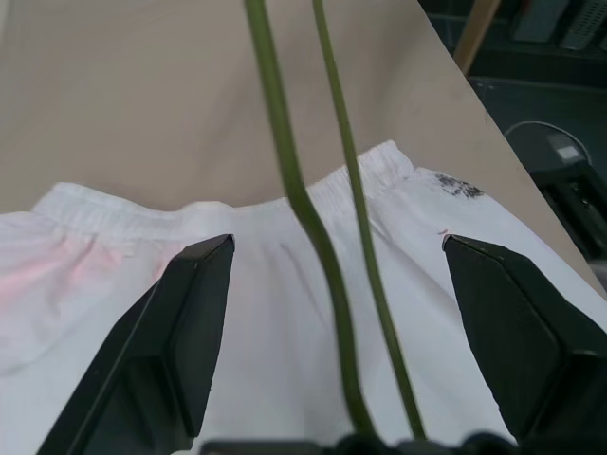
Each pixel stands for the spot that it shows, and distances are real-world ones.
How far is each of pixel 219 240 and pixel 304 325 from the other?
4.74 inches

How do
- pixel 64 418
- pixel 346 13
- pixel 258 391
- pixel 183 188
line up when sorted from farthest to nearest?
1. pixel 346 13
2. pixel 183 188
3. pixel 258 391
4. pixel 64 418

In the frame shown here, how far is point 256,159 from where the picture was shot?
0.273 meters

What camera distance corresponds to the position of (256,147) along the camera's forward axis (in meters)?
0.279

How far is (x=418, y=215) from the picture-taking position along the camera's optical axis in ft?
0.749

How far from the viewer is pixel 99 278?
0.219 meters

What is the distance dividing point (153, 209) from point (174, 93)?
0.111 m

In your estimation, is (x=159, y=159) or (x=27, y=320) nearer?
(x=27, y=320)

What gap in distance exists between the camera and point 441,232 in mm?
224

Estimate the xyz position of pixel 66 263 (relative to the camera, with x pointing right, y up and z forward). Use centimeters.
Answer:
(-14.1, -2.2, 22.4)

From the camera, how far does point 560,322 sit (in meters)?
0.064

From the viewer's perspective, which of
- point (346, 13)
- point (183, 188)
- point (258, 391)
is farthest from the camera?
point (346, 13)

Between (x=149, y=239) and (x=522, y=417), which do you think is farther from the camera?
(x=149, y=239)

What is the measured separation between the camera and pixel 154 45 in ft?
1.109

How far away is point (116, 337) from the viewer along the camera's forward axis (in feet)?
0.209

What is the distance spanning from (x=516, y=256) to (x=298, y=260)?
0.497 feet

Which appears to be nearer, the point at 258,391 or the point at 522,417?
the point at 522,417

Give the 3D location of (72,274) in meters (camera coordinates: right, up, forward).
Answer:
(-0.136, -0.028, 0.221)

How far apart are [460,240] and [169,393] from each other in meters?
0.077

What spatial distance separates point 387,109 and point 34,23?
343 millimetres

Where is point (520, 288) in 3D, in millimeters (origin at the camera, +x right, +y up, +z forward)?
(42, -12, 71)

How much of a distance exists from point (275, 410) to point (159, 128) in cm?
22.0

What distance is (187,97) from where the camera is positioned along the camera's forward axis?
12.01 inches
